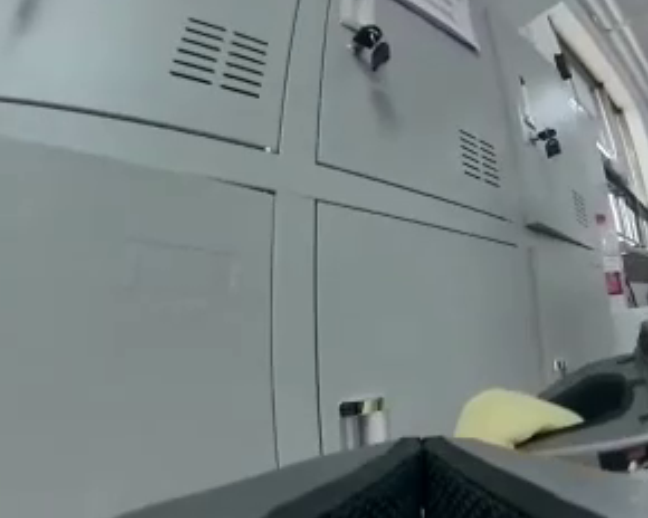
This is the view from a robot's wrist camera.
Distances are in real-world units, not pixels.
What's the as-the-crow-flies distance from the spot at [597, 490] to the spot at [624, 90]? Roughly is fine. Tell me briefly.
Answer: About 621 centimeters.
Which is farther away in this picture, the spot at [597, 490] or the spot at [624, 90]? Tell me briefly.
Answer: The farther one is the spot at [624, 90].
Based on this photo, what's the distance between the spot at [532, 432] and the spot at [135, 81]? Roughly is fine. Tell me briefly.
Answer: It's about 35 centimeters.
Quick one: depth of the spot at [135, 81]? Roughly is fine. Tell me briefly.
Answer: I'd estimate 21 centimeters.
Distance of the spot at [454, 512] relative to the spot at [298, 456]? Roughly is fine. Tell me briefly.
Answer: Approximately 16 centimeters.
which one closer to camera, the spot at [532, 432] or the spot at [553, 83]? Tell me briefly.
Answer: The spot at [532, 432] is closer to the camera.
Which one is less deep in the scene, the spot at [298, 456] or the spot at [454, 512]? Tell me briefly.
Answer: Closer: the spot at [454, 512]
